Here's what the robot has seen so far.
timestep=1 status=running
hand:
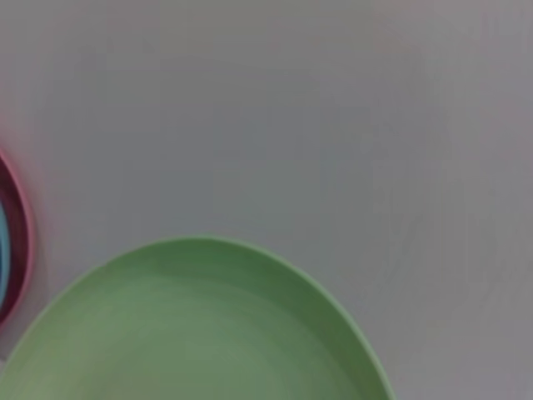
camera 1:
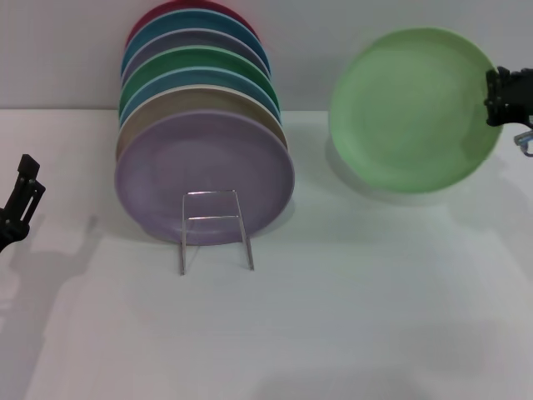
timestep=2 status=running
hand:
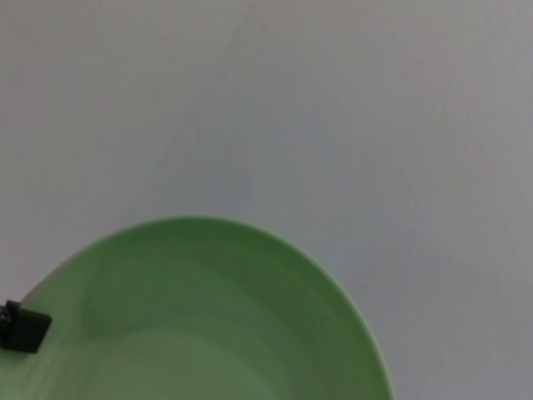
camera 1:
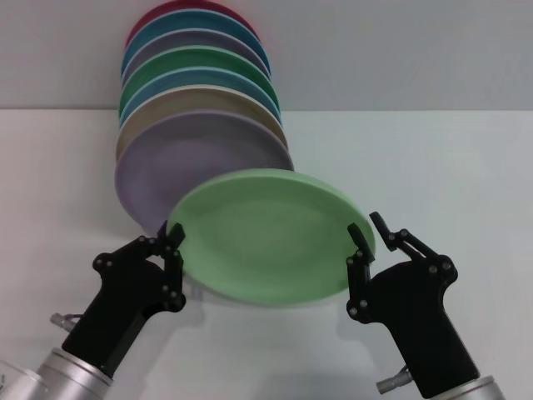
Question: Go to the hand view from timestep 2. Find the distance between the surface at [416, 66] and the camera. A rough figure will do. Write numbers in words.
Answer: twenty-two inches

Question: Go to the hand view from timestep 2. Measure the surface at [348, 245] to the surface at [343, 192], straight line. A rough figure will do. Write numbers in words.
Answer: two inches

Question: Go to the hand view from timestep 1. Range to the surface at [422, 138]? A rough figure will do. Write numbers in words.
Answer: eleven inches

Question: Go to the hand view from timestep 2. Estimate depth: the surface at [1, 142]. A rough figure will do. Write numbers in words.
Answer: twenty-three inches

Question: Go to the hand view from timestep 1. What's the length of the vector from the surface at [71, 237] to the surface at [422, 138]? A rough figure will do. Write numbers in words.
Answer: ten inches

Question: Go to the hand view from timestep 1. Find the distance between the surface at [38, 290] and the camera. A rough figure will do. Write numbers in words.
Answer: fourteen inches

